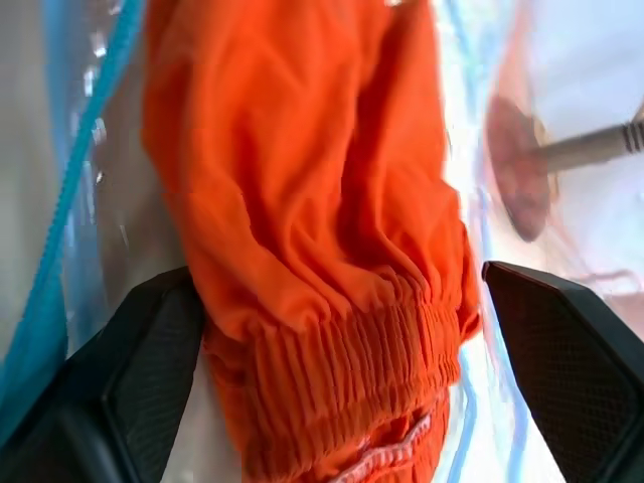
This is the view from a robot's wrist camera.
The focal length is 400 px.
Measured in 3D, the distance from the surface at (320, 466) to the orange cloth at (313, 253) is 4.6 cm.
The distance from the camera to the orange cloth at (313, 253) comes out to 8.6 cm.
The camera is separated from the surface at (320, 466) by 8.4 cm.
Measured from the camera, the surface at (111, 347) is 6.2 cm away.
